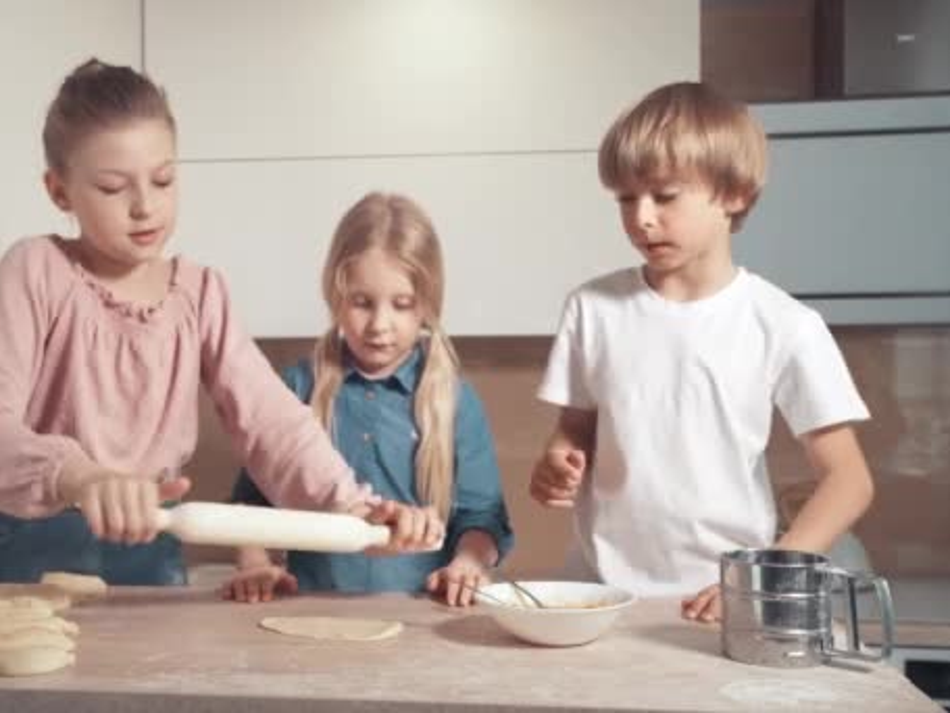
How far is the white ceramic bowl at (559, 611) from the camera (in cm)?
86.5
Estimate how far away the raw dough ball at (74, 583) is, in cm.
107.5
